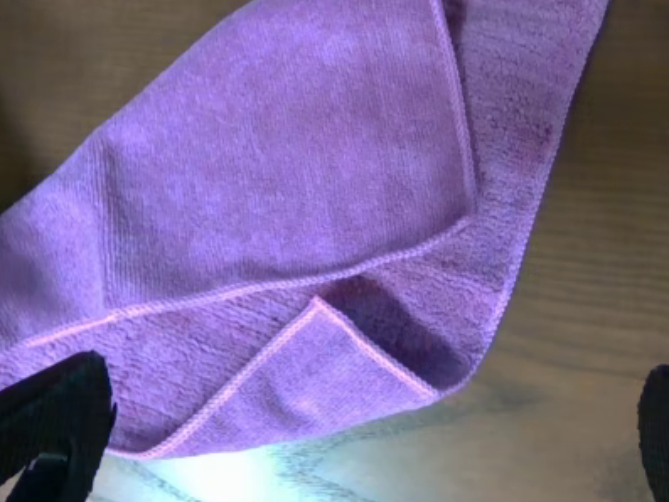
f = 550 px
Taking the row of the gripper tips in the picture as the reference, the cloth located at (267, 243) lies above it.
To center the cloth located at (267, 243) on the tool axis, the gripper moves 4.8 centimetres left and 4.6 centimetres down.
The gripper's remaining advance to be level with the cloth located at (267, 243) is 14.4 centimetres.
